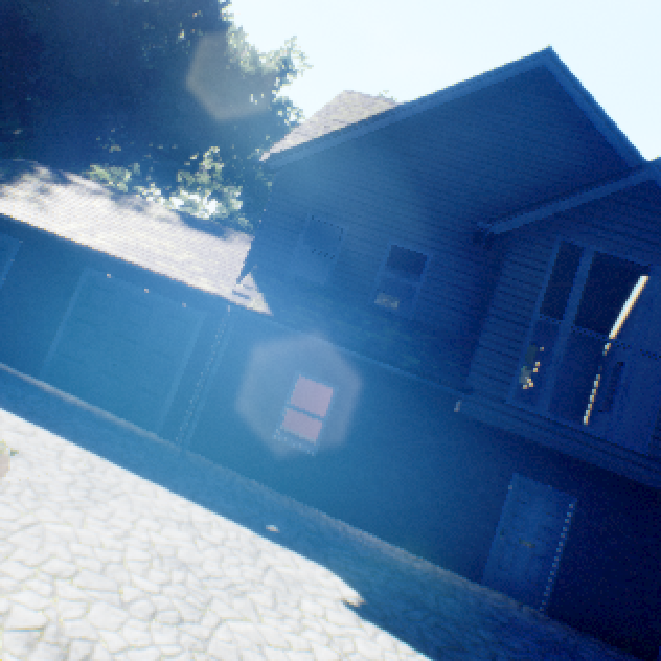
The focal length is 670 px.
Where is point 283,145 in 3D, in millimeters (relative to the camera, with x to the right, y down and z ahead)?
(-1228, -4806, 16618)

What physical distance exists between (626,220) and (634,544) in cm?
624

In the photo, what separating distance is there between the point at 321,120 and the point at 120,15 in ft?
91.9

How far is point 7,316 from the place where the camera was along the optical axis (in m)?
16.6

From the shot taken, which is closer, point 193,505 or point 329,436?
point 193,505

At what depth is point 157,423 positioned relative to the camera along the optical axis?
15.9m

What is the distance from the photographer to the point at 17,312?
54.3 ft

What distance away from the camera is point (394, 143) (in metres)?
15.7

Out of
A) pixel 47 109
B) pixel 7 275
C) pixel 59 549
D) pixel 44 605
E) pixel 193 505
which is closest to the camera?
pixel 44 605

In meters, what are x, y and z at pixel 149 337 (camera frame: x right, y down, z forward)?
(-4.42, 0.10, 16.10)

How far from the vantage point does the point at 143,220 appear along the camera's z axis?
1886cm

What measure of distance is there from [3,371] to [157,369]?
370cm

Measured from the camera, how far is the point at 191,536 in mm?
10254

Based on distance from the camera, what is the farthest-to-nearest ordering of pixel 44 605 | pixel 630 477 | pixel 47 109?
pixel 47 109, pixel 630 477, pixel 44 605

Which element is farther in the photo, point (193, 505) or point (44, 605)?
point (193, 505)

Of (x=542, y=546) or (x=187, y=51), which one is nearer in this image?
(x=542, y=546)

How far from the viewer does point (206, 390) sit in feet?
47.9

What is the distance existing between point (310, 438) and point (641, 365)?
36.9ft

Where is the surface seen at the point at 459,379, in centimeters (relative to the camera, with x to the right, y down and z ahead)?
(248, 84, 1401)

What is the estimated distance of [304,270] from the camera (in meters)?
21.6

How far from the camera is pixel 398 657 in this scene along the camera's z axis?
9260 mm

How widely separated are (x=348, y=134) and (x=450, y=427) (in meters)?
6.88

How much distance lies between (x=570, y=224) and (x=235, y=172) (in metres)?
38.5
